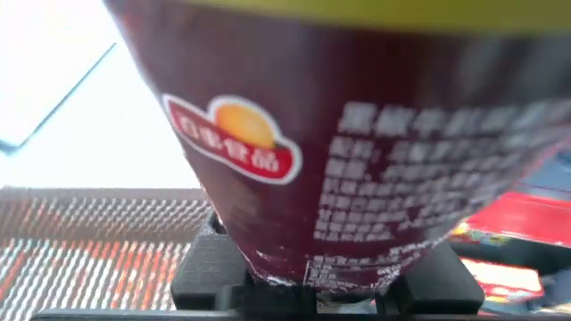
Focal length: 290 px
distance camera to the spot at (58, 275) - 13 inches
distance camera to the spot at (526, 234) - 10 inches
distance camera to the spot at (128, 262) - 13 inches
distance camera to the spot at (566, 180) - 9 inches
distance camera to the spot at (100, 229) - 13 inches
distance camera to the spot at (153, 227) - 13 inches
